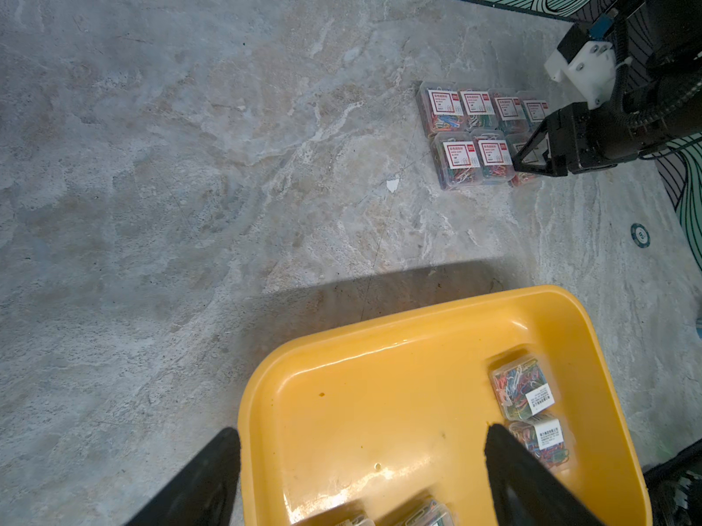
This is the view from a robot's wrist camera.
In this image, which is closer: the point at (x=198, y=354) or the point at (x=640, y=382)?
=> point at (x=198, y=354)
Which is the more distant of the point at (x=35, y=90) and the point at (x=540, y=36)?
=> point at (x=540, y=36)
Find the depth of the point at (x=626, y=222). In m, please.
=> 0.457
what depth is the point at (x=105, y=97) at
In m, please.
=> 0.299
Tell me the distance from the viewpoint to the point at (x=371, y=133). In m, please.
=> 0.371
